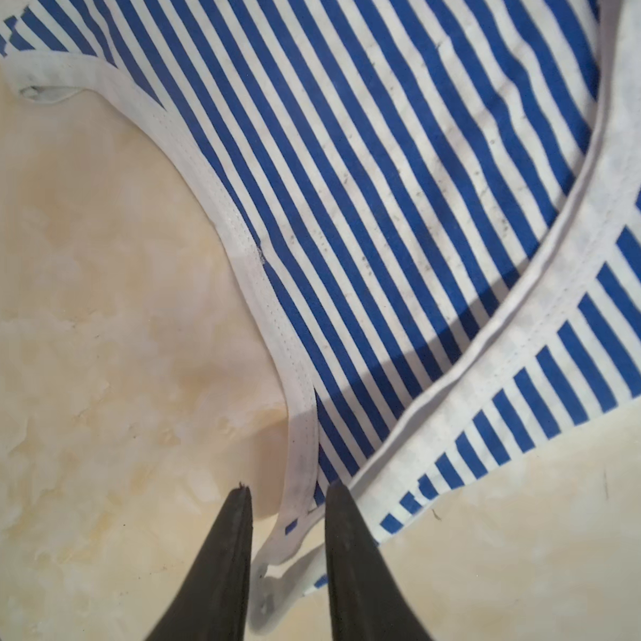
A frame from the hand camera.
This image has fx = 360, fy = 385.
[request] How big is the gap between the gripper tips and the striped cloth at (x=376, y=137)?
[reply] Approximately 4.8 inches
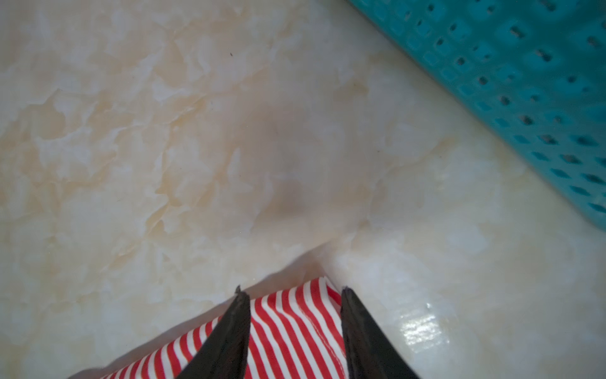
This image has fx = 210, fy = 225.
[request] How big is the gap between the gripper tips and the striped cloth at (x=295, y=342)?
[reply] Approximately 2.1 inches
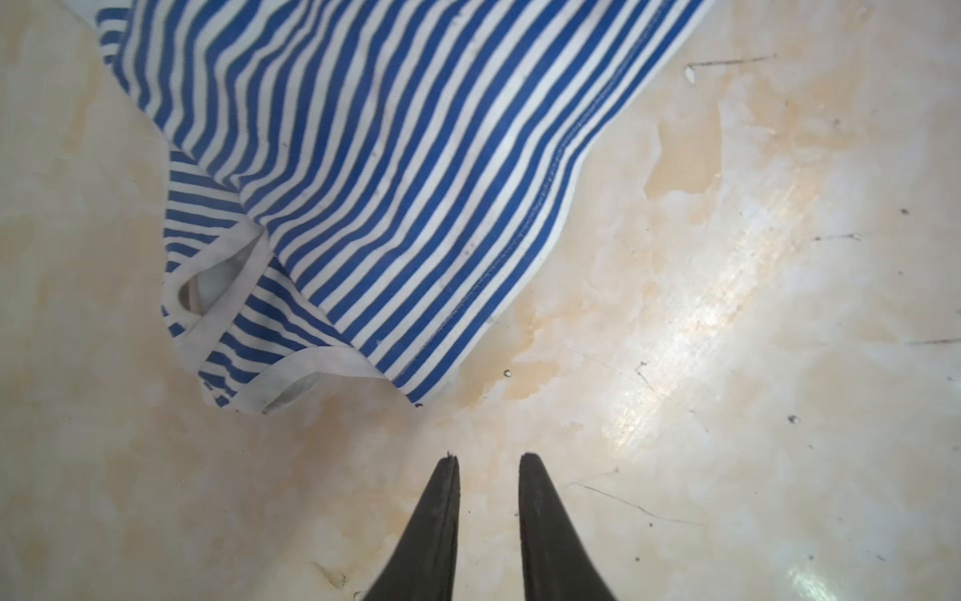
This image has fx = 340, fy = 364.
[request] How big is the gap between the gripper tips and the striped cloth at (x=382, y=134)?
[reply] Approximately 5.1 inches
